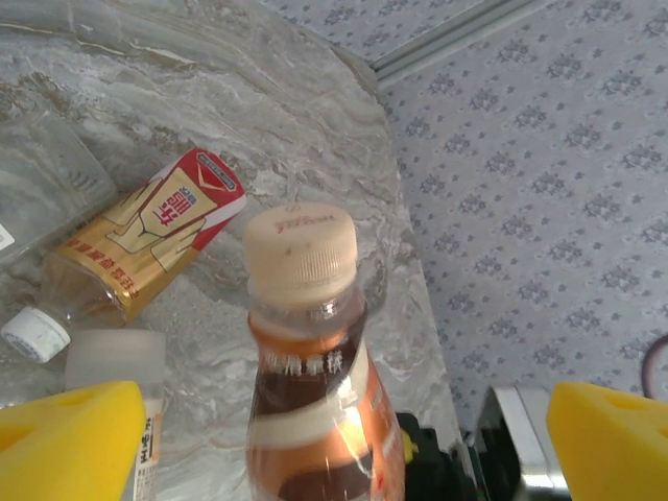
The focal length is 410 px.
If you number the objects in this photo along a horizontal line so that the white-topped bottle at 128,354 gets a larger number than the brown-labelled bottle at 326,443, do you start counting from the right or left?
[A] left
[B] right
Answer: B
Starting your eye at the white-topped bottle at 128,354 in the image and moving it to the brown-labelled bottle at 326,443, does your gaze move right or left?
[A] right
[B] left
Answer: A
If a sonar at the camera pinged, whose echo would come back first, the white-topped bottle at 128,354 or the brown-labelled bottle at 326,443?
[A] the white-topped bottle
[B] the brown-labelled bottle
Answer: B
